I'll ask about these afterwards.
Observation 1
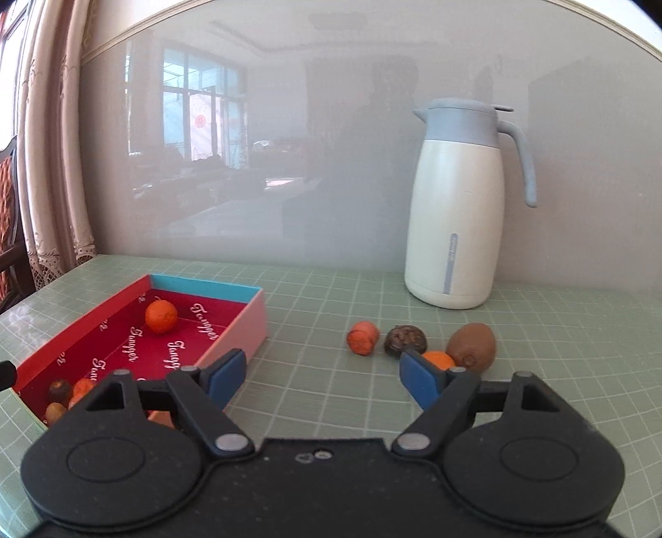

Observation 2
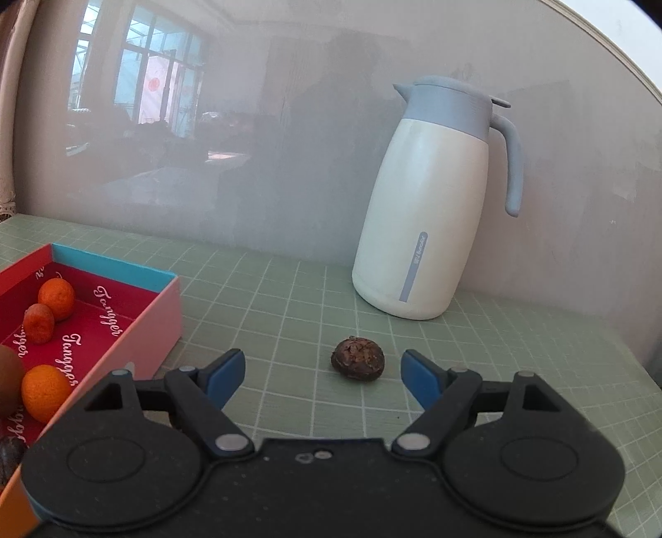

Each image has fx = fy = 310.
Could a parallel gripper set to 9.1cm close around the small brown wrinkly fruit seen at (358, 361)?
yes
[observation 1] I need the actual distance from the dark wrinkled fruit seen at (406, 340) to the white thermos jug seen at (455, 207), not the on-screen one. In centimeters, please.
I get 15.8cm.
